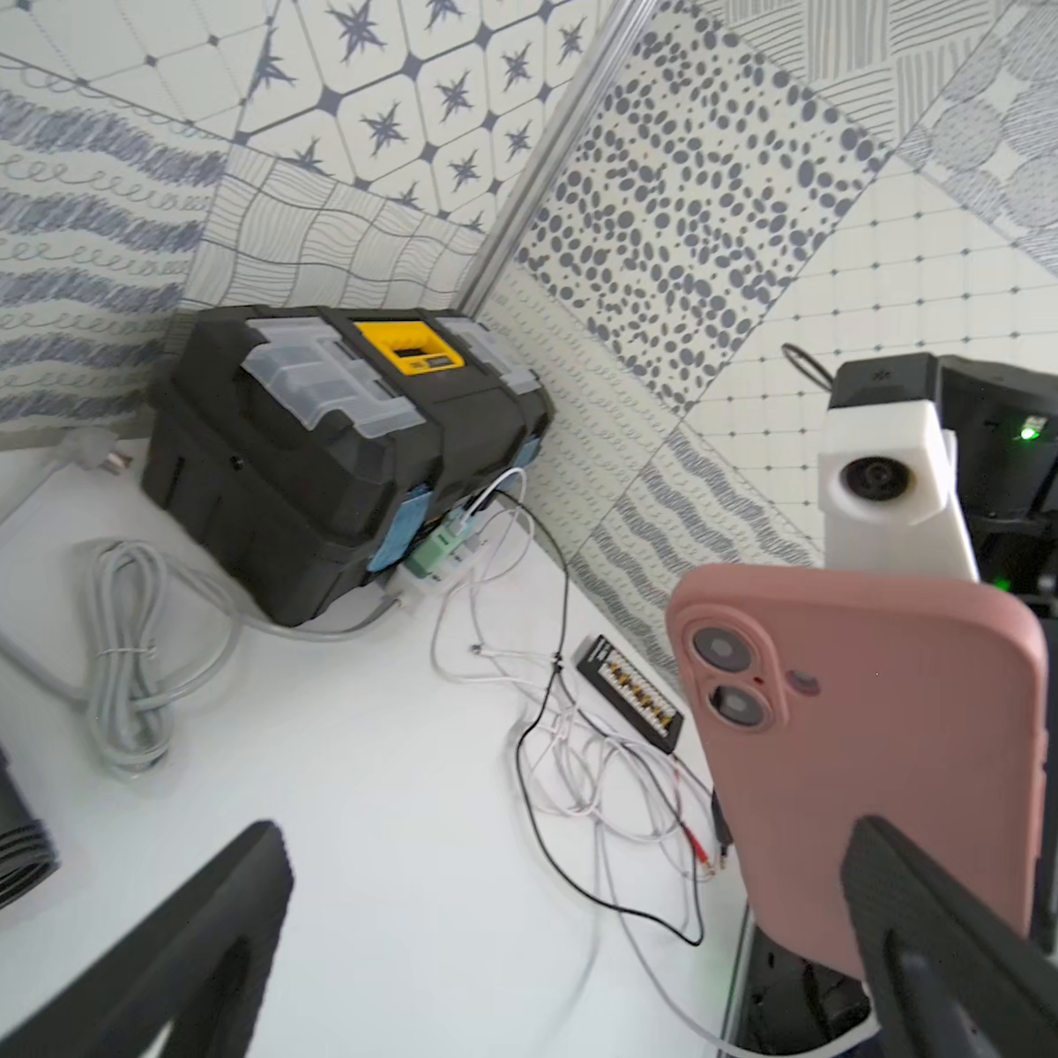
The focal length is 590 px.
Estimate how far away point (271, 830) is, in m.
0.091
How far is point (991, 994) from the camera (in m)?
0.066
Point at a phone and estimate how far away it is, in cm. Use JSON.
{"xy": [864, 685], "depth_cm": 12.6}
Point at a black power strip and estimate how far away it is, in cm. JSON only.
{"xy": [611, 674], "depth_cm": 71.8}
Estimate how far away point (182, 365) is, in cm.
45.5
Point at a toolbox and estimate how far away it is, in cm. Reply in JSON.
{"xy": [335, 424], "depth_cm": 43.4}
